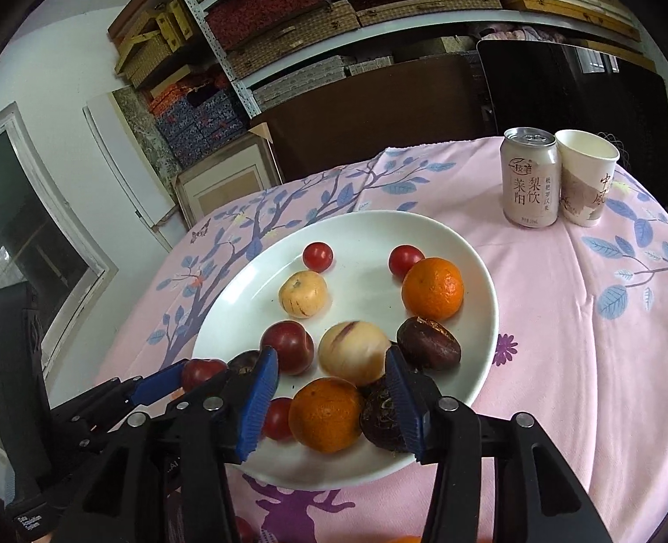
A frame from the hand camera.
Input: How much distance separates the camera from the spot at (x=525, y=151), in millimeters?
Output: 174 mm
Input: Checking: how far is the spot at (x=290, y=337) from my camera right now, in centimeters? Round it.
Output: 18 cm
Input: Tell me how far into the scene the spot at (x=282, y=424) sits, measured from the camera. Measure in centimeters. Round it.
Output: 15 cm
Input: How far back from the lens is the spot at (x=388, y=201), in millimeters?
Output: 331 mm
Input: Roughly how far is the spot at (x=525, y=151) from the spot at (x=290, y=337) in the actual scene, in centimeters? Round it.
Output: 25 cm
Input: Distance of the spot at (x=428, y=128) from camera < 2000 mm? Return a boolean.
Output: true
